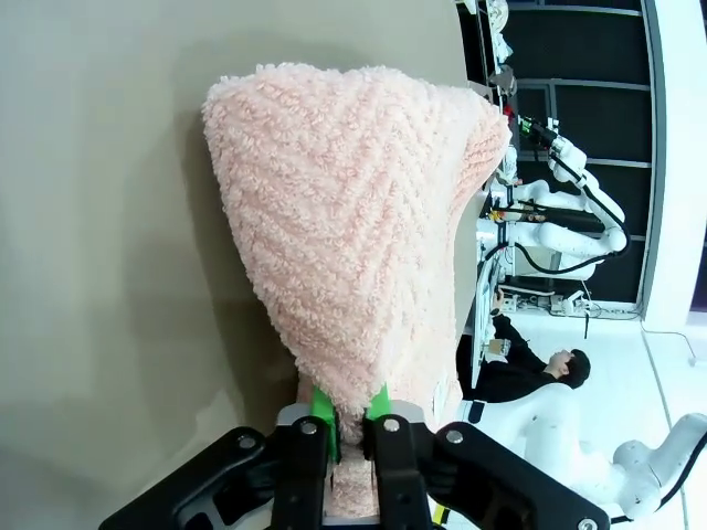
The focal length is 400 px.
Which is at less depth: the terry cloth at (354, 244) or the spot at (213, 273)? the terry cloth at (354, 244)
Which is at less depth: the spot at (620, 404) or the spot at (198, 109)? the spot at (198, 109)
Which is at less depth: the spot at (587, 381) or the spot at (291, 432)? the spot at (291, 432)
